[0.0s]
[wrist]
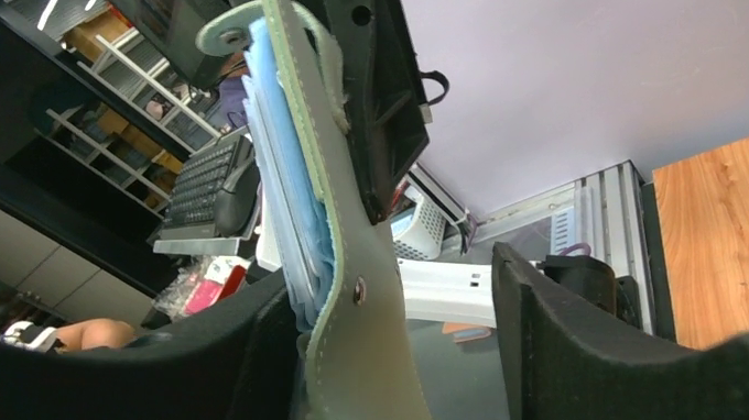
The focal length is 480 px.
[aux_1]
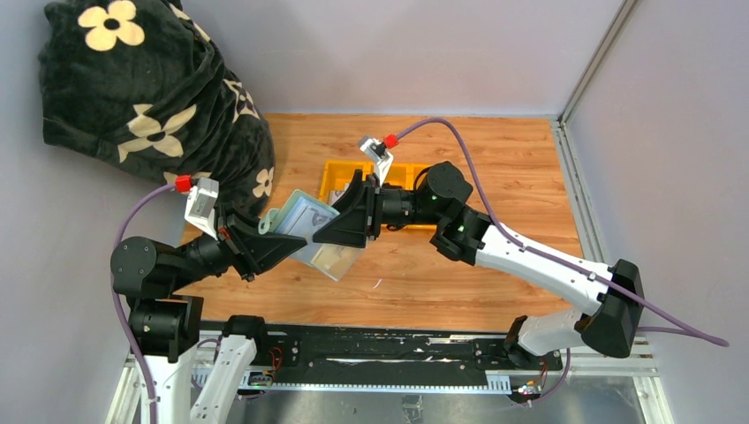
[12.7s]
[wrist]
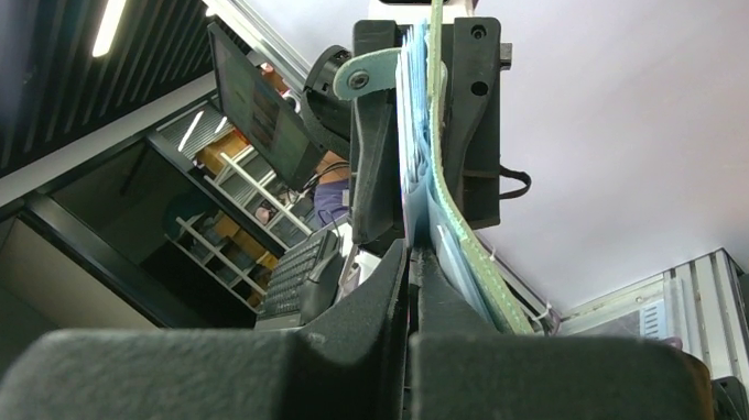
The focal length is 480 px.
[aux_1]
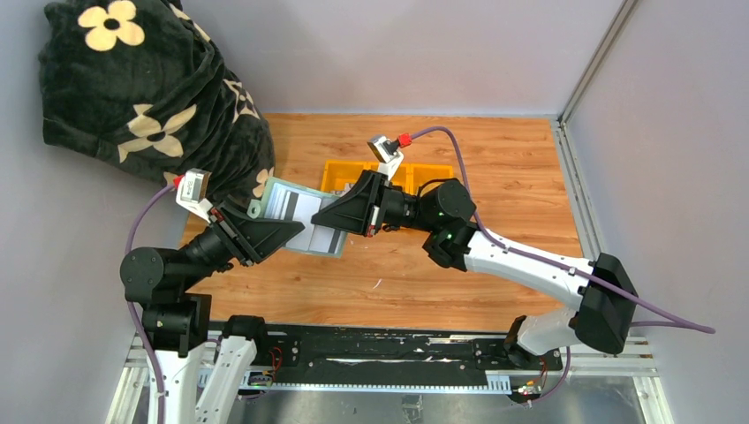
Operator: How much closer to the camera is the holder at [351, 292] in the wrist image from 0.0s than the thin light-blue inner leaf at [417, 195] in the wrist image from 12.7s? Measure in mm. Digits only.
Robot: 33
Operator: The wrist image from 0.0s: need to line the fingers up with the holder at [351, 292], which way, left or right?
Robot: left
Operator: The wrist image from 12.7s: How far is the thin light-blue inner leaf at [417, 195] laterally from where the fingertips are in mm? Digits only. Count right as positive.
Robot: 1
